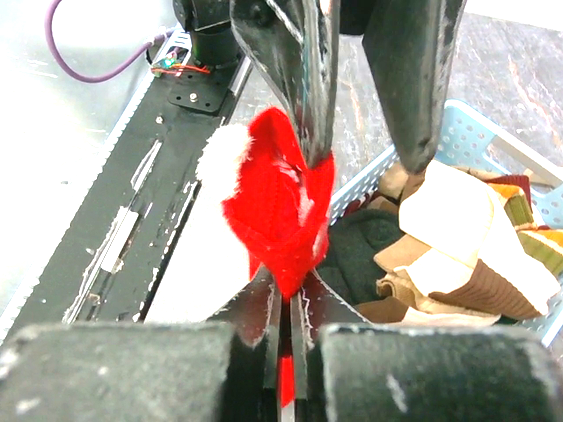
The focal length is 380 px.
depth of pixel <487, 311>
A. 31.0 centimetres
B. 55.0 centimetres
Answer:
A.
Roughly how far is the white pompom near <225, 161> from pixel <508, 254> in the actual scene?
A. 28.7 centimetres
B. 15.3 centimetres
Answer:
A.
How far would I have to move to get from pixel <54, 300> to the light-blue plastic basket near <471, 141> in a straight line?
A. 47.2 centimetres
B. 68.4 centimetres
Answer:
A.
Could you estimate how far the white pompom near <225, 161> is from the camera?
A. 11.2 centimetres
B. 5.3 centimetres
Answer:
A.
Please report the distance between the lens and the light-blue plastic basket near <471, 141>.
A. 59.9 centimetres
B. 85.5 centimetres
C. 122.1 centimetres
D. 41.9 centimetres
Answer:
D.
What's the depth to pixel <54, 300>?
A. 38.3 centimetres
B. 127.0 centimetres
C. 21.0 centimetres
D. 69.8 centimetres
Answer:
A.
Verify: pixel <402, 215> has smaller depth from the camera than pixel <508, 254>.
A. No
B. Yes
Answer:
A.
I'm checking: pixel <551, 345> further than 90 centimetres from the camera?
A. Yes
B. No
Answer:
B.
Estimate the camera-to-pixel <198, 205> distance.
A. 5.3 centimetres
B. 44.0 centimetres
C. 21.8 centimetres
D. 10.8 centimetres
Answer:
B.
